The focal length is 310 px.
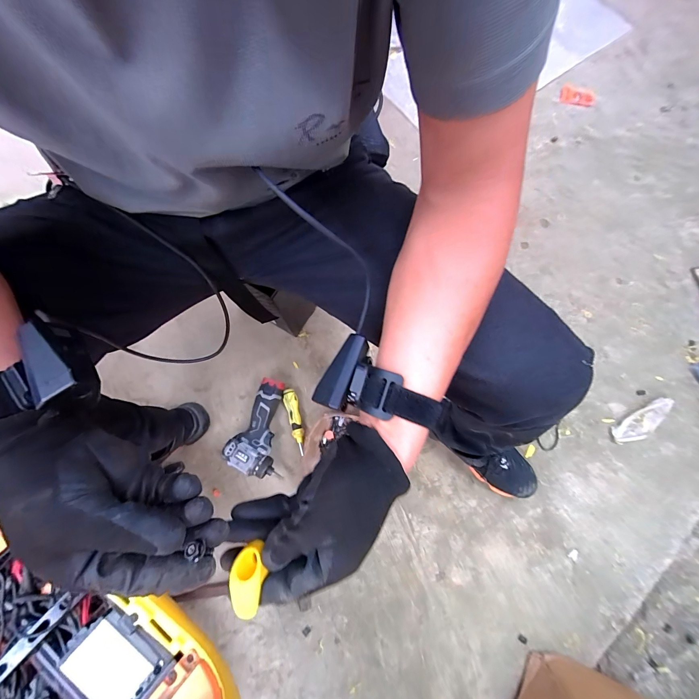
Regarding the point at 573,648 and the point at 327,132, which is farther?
the point at 573,648

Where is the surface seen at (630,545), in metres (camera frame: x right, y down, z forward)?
(0.595, 0.415, 0.664)

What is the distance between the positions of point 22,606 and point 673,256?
57.50 inches

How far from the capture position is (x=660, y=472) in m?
0.714

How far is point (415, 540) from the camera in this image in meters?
0.672

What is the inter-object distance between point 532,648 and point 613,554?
0.256 meters

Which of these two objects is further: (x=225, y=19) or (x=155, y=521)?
(x=155, y=521)

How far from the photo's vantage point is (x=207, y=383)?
2.459ft

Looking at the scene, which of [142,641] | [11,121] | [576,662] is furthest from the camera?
[576,662]

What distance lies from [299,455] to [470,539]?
411mm

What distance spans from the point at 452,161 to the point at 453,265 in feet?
0.234

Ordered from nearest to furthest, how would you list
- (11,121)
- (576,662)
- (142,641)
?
(11,121)
(142,641)
(576,662)

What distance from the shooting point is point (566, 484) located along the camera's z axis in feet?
2.267

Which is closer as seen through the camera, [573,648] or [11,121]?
[11,121]

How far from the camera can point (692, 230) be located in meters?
0.855

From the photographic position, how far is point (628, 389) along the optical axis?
744 mm

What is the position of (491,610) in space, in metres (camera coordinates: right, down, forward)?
(0.290, 0.532, 0.640)

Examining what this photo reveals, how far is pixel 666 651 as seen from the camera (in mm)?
632

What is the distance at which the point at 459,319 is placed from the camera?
0.232 m

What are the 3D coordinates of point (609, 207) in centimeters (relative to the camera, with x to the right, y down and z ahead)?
(74.6, -40.6, 90.1)

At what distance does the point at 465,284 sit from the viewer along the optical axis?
9.01 inches

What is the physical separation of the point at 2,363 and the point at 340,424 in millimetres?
566

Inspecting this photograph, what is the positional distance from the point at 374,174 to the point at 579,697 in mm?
882
